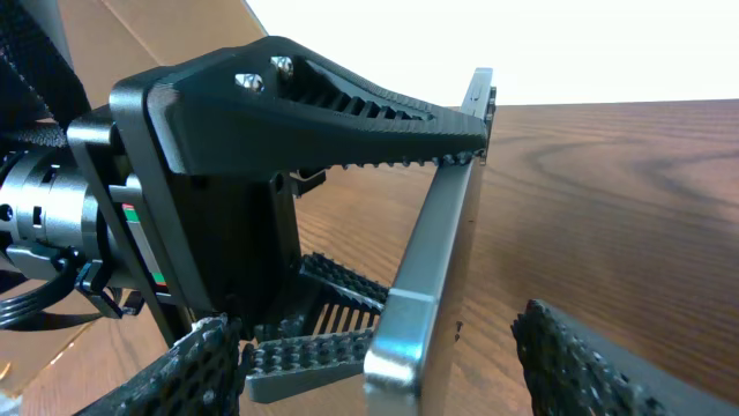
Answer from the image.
Operator: Estimate depth: the surface at (x=151, y=269). Roughly is fine. Spell it out.
Robot: eleven centimetres
Operator: Range to the surface at (x=500, y=380)? Roughly is fine. Spell it out.
Robot: twenty-seven centimetres
Operator: If I'm looking through this camera, how far away is the surface at (x=198, y=155)? Roughly is fine. Spell it out.
Robot: eight centimetres
Operator: Tell me the distance from the camera to the surface at (x=538, y=142). Roughly is fine. Spell it out.
Robot: forty-three centimetres
Operator: Can you measure the surface at (x=198, y=155) to the surface at (x=538, y=142)? Roughly is fine. Spell it out.
Robot: forty-two centimetres
Operator: What's the distance to the surface at (x=596, y=328) from the camera position? Roughly is fine. Spell it out.
Robot: twenty-six centimetres
Operator: Say the depth of the surface at (x=154, y=223). Roughly is fine. Spell it out.
Robot: nine centimetres
